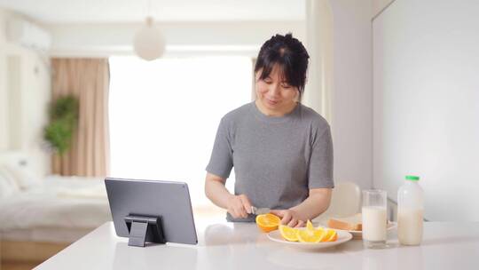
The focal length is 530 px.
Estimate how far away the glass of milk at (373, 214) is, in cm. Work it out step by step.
Opposite edges: (374, 189), (374, 247)
Physical size ≈ 15.8 cm
Size in pixels = 247 − 189 = 58 px
Distance = focal length × physical size / size in pixels = 530 × 15.8 / 58 = 144.4 cm
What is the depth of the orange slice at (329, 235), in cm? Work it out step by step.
Opposite edges: (322, 239), (337, 238)
Physical size ≈ 3.8 cm
Size in pixels = √((337 − 322)² + (239 − 238)²) = 15 px
Distance = focal length × physical size / size in pixels = 530 × 3.8 / 15 = 134.3 cm
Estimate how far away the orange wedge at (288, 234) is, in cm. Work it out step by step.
Opposite edges: (278, 229), (297, 234)
Physical size ≈ 5.5 cm
Size in pixels = √((297 − 278)² + (234 − 229)²) = 20 px
Distance = focal length × physical size / size in pixels = 530 × 5.5 / 20 = 145.8 cm
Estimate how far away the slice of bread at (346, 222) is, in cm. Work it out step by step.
Opposite edges: (327, 222), (361, 222)
Physical size ≈ 10.5 cm
Size in pixels = 361 − 327 = 34 px
Distance = focal length × physical size / size in pixels = 530 × 10.5 / 34 = 163.7 cm
